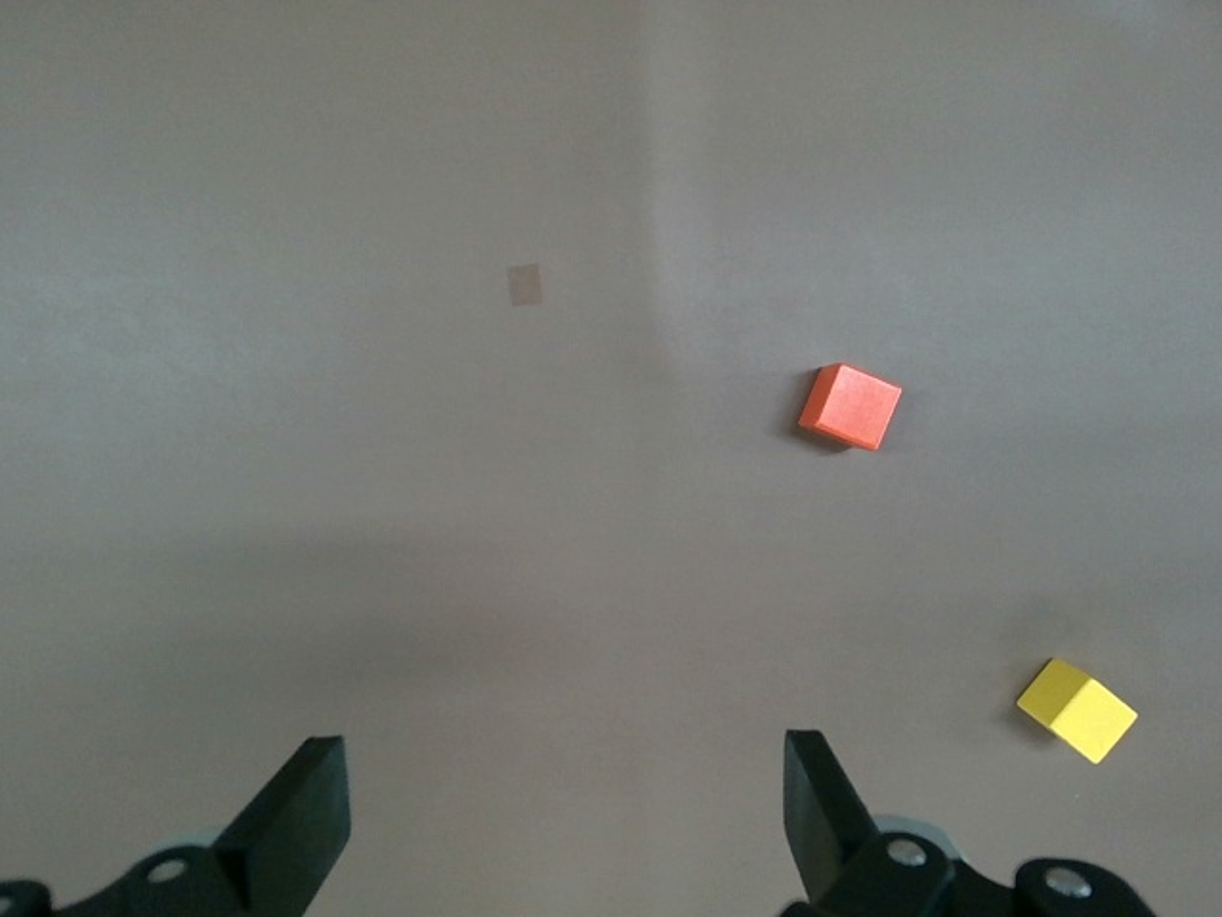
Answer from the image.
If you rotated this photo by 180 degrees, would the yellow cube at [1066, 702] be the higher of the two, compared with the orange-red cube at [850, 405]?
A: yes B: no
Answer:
A
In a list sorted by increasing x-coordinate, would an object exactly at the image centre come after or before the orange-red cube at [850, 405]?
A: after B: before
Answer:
B
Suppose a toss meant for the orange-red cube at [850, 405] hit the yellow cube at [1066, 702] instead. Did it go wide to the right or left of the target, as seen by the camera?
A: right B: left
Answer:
A
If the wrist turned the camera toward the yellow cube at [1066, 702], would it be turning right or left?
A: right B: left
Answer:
A
